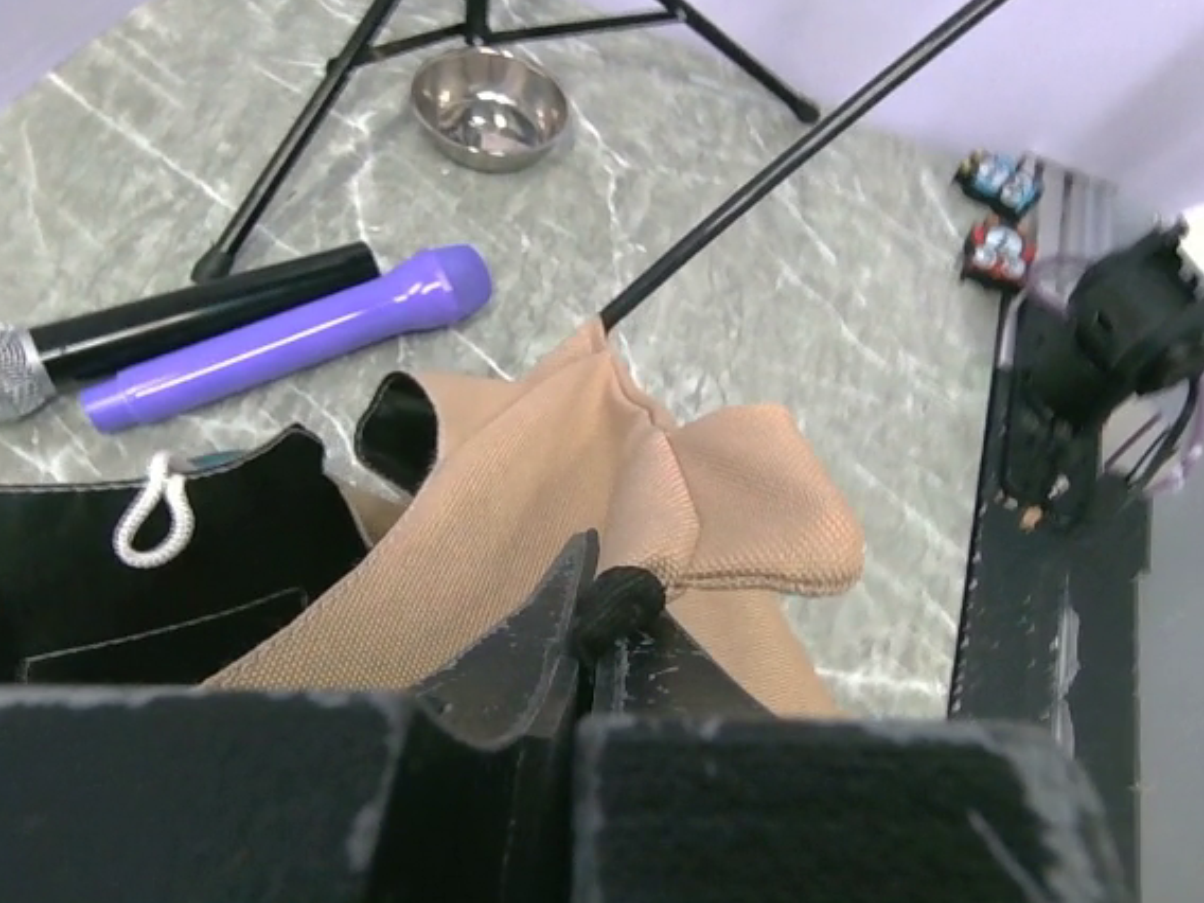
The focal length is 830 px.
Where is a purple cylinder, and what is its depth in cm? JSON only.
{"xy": [287, 338], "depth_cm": 47.3}
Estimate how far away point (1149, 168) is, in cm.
74.5
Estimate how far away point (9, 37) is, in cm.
54.1
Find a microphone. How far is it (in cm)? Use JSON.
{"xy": [160, 319], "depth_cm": 45.3}
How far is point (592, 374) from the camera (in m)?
0.213
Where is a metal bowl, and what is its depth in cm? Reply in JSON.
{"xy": [490, 107], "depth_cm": 63.4}
